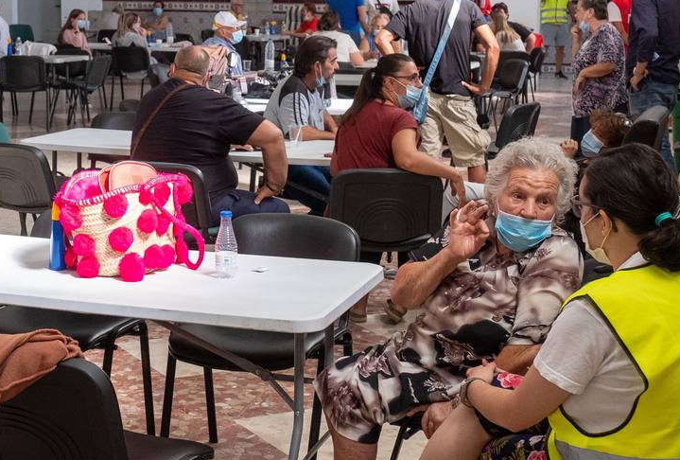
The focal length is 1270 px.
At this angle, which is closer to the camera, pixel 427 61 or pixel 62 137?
pixel 62 137

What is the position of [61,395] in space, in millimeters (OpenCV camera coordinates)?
(-532, 316, 2397)

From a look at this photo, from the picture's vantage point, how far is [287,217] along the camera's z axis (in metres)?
3.91

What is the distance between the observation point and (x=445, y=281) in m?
3.09

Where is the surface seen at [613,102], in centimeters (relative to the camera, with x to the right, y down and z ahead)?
(172, -80, 823)

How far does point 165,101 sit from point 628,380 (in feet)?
10.5

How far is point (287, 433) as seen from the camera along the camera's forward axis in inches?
164

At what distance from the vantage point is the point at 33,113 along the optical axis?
529 inches

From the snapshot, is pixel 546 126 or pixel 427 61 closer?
pixel 427 61

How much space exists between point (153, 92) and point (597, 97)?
3835 mm

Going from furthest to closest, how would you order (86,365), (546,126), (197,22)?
(197,22) > (546,126) > (86,365)

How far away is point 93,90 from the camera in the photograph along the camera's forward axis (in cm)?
1232

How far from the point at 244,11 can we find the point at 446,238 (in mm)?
15924

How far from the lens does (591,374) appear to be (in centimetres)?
232

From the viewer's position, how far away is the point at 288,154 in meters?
5.89

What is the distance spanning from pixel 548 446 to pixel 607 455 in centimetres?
14

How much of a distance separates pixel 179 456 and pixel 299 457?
3.78 ft

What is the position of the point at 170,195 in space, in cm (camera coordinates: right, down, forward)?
(-47, -10, 351)

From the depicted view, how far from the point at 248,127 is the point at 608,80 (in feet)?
12.3

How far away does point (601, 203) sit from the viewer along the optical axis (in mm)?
2494

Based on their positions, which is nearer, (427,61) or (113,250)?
(113,250)

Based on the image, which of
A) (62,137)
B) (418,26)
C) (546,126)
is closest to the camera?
(62,137)

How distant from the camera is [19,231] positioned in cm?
711
